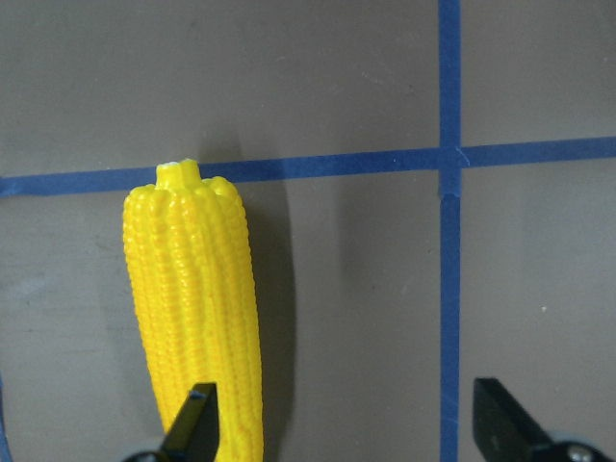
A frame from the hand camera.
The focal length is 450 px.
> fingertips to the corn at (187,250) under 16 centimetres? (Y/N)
Y
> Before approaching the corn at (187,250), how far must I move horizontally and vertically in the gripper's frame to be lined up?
left 5.8 centimetres and up 5.0 centimetres
